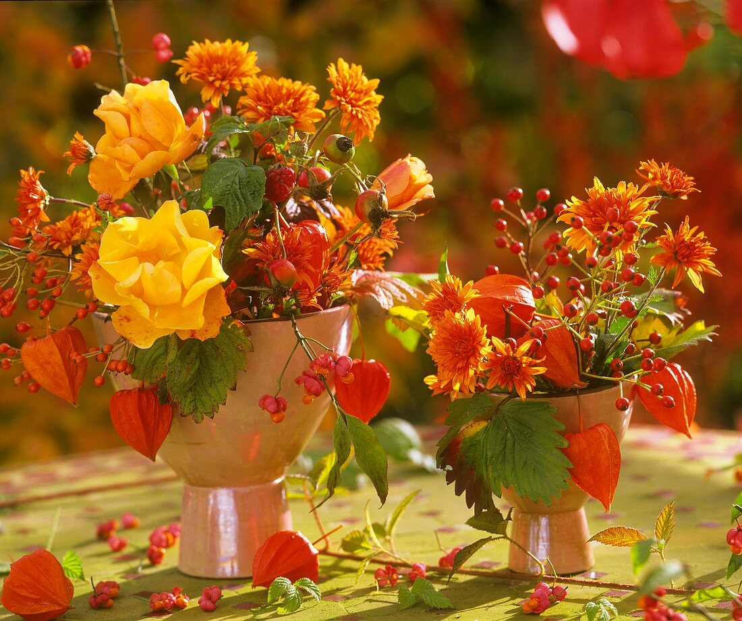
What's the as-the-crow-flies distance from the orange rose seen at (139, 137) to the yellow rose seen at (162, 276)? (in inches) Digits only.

4.0

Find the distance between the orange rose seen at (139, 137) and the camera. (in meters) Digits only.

0.833

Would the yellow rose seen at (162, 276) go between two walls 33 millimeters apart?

no

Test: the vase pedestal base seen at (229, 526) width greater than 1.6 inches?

yes

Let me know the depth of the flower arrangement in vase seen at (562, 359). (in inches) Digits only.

32.4

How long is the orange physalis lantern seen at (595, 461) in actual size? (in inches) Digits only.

2.0

